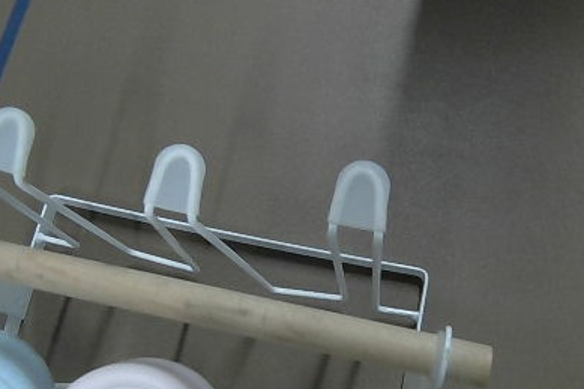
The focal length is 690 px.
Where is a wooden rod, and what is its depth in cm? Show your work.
Pixel: (78, 278)
Edges: (123, 308), (131, 270)
Size in the image = √((131 − 123)² + (308 − 270)²) = 39 px
Physical size ≈ 1.3 cm
Depth = focal length × physical size ÷ size in the image = 690 × 1.3 ÷ 39 = 23.0 cm
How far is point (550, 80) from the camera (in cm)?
42.2
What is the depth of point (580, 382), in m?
0.382
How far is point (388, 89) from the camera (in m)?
0.427
